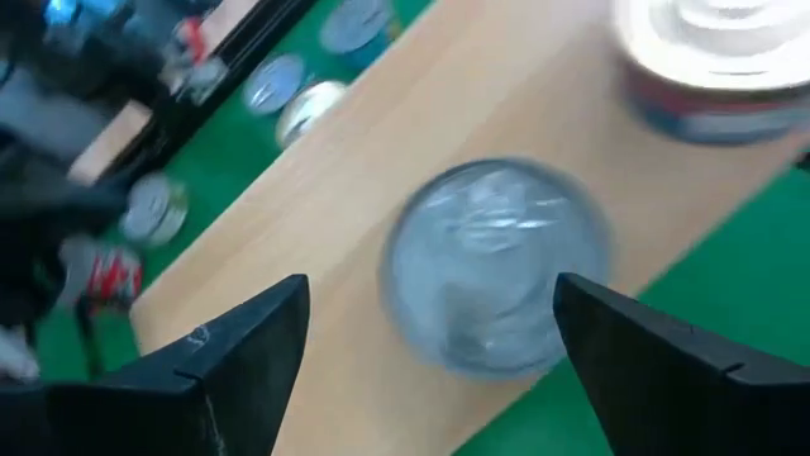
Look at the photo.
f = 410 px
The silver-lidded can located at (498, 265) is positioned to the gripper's right.
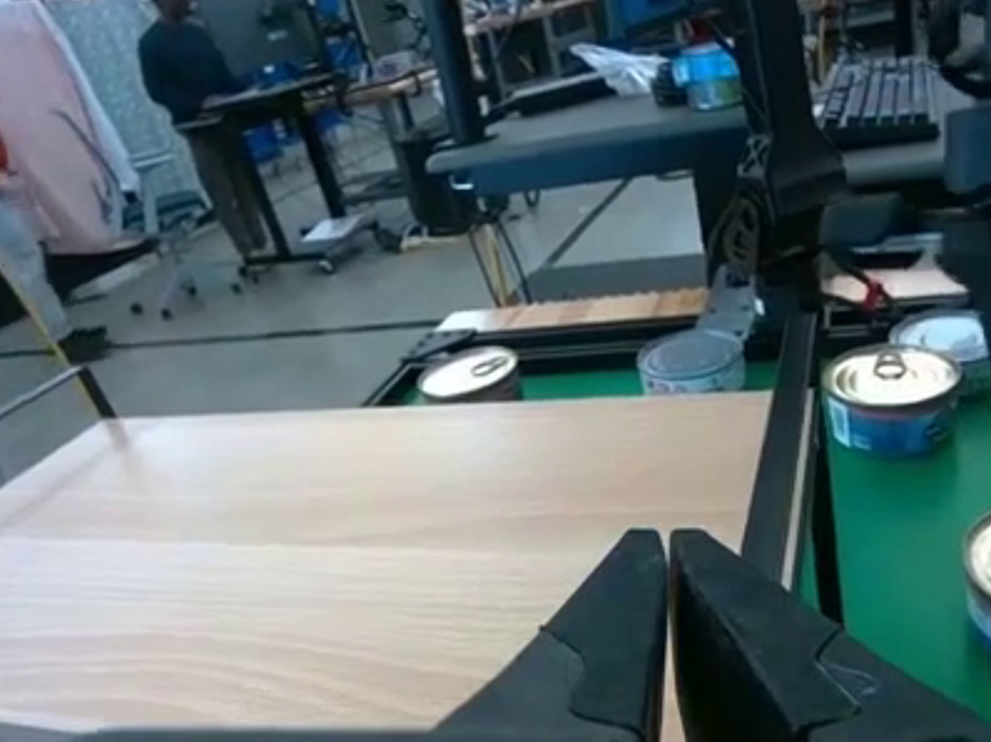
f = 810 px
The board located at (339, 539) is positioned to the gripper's left.
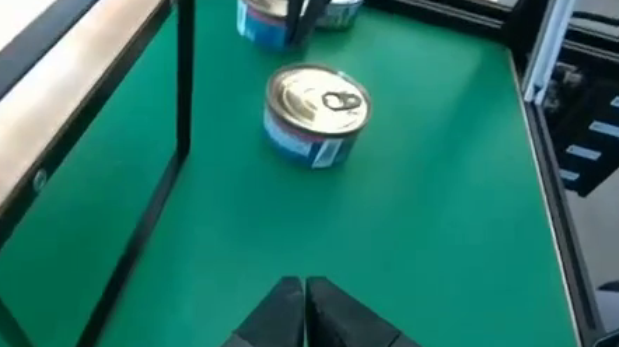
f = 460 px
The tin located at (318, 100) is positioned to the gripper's right.
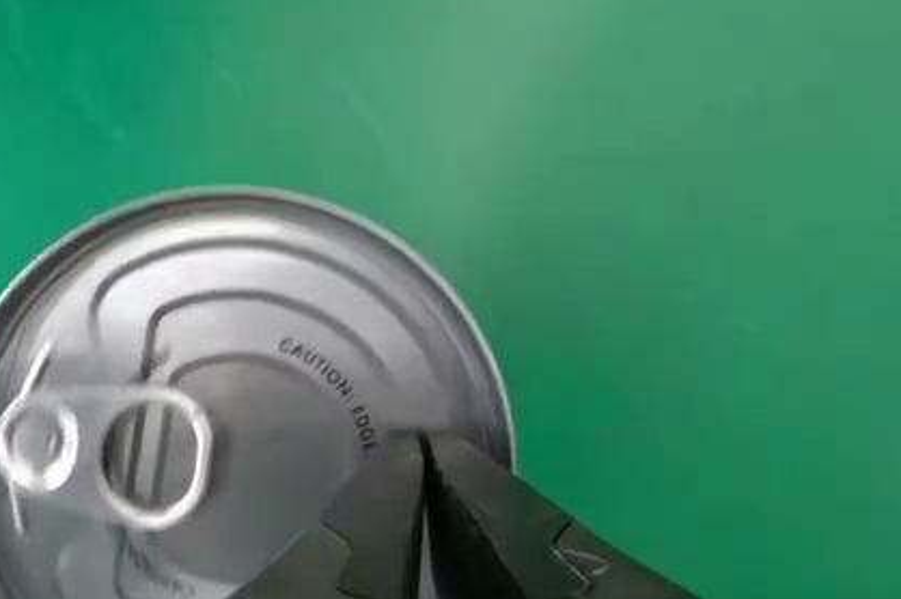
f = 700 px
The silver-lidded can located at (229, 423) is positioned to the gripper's left.
